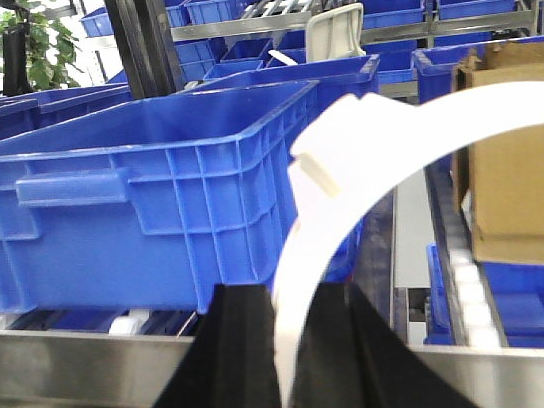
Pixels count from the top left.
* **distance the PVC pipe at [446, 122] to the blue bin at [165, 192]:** 36 cm
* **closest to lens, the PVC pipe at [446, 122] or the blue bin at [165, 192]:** The PVC pipe
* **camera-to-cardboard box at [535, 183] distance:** 46 cm
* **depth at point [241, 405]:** 8 cm
